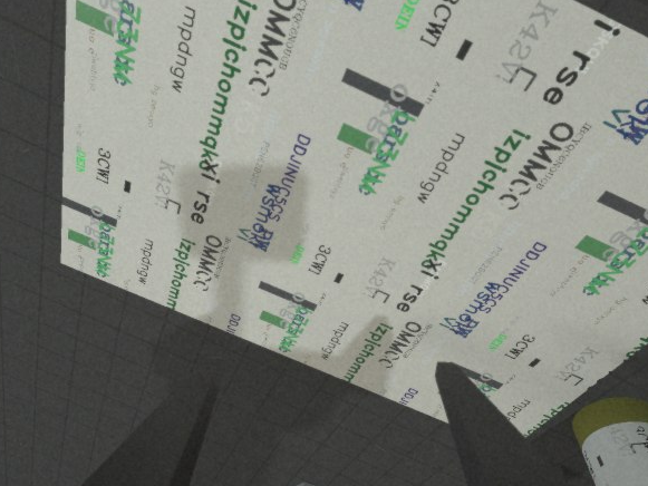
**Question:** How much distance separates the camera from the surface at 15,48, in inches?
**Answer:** That's 6.7 in.

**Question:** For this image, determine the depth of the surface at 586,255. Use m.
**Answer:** Somewhere near 0.175 m.

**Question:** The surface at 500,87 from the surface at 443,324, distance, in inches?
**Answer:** It's about 4.6 in.

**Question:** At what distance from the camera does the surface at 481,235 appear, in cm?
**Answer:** 17.8 cm, roughly.

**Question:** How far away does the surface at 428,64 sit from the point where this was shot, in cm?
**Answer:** Roughly 14.6 cm from the viewpoint.

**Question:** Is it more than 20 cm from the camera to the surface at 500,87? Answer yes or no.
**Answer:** No

